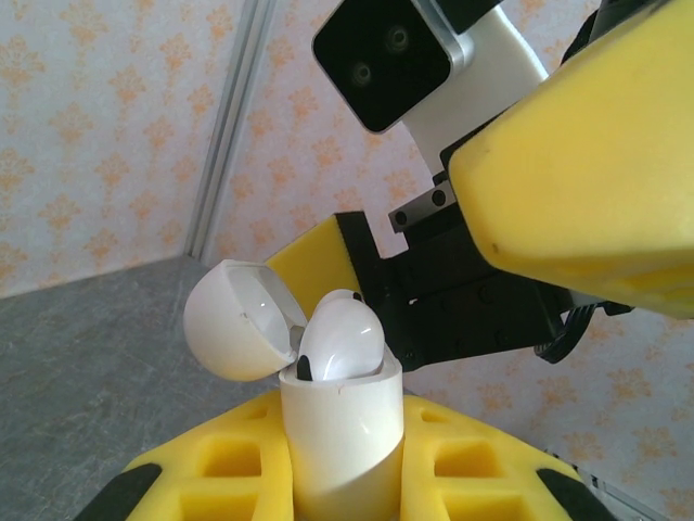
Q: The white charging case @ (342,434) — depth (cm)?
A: approximately 6.5 cm
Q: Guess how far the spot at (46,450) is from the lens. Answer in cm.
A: approximately 38.6 cm
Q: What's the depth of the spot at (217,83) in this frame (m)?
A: approximately 0.731 m
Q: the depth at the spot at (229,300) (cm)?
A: approximately 6.6 cm
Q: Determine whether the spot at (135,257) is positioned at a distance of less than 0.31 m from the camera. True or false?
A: false
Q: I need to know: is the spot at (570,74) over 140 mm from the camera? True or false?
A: false
